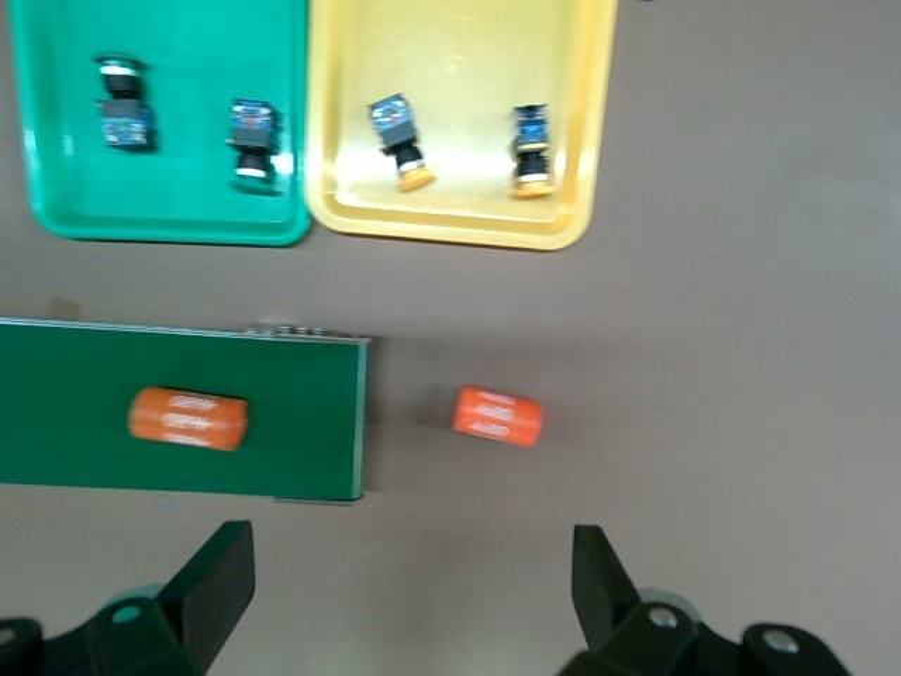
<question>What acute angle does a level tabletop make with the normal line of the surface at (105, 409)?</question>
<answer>Around 89 degrees</answer>
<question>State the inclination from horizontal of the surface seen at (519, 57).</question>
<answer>Around 1 degree</answer>
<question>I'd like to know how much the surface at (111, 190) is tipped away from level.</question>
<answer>Around 1 degree</answer>
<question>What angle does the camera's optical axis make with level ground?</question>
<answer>Around 79 degrees</answer>
